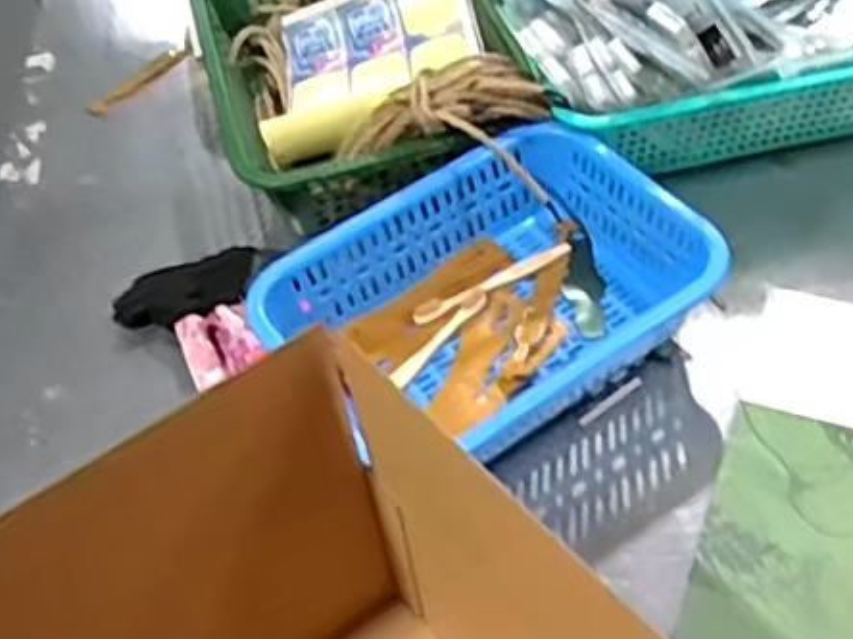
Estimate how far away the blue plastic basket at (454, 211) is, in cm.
82.0
